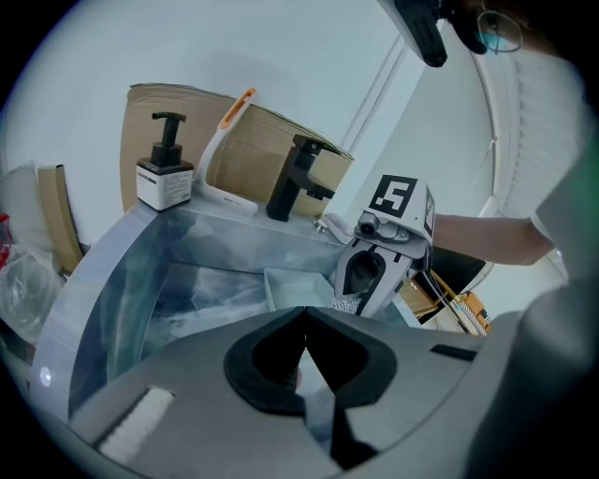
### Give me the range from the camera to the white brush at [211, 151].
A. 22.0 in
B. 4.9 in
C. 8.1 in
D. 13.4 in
C

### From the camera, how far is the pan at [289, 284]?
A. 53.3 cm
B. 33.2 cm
B

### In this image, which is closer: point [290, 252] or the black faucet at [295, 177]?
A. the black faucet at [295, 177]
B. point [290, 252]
A

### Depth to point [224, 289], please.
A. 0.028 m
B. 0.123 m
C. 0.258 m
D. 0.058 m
C

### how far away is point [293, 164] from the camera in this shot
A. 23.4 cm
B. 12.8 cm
A

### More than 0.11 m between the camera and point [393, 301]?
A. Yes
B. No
A

